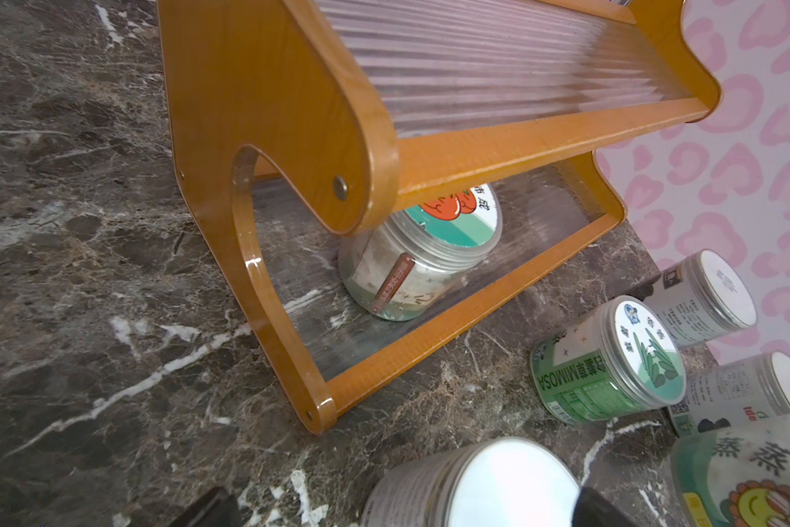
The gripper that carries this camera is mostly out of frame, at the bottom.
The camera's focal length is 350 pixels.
[INFO] the sunflower jar at (753, 504) z distance from camera: 20.5 cm.
[INFO] the sunflower jar at (753, 504) lateral side vs the fingertips: Right.
